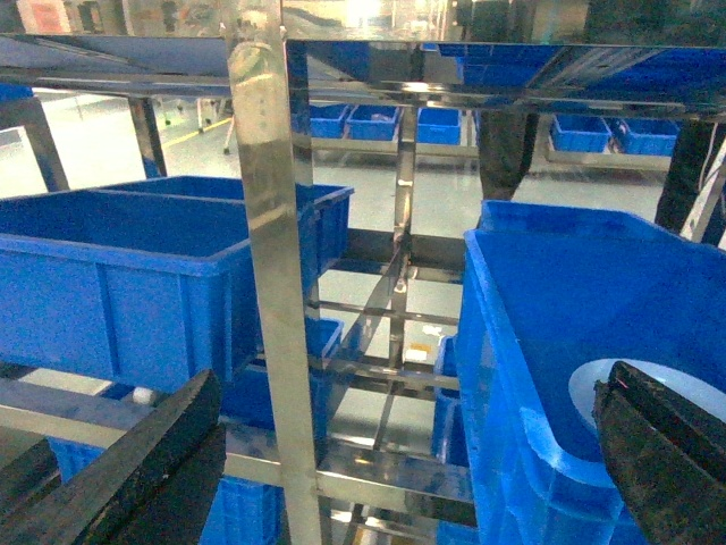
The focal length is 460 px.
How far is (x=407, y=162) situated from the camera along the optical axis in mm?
1002

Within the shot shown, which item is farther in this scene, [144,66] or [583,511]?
[144,66]

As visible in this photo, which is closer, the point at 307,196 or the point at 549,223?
the point at 307,196

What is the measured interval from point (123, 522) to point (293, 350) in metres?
0.301

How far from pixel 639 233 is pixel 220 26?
2.945ft

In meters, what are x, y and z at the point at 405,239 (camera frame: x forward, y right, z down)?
(1.106, 0.078, -0.107)

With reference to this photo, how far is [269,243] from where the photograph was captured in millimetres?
326

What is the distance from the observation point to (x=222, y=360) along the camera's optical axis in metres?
0.529

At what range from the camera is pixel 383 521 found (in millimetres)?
926

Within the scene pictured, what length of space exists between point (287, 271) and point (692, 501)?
0.289 metres

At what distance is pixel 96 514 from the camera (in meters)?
0.066

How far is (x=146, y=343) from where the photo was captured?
50.8cm

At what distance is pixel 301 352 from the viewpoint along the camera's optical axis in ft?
1.216

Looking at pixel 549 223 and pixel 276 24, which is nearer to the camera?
pixel 276 24

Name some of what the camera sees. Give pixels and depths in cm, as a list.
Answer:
- steel uprights [273, 285]: 34.3 cm

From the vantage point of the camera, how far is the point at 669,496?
0.078m

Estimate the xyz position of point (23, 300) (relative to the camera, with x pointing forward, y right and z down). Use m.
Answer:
(0.530, -0.405, 0.019)

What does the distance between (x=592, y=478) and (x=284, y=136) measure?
0.839 feet
